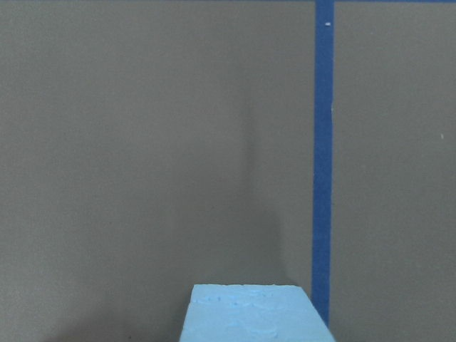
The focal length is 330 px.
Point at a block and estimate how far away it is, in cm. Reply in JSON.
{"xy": [224, 313], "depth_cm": 14.6}
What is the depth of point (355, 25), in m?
0.18
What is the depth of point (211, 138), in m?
0.18
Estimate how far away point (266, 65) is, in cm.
17.8
